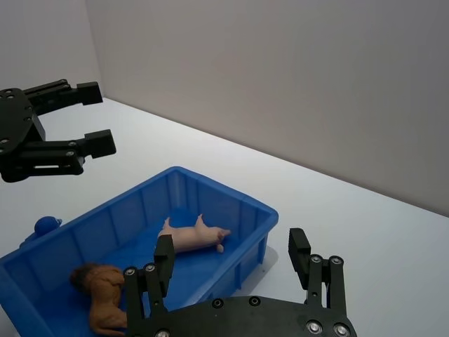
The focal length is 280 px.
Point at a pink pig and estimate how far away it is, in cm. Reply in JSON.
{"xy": [198, 236], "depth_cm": 35.1}
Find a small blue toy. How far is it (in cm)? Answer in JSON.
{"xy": [47, 224], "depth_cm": 34.8}
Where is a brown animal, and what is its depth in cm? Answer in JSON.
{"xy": [100, 281], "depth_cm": 28.6}
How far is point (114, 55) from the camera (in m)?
0.79
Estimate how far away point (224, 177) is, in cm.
51.8
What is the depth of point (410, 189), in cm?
44.6
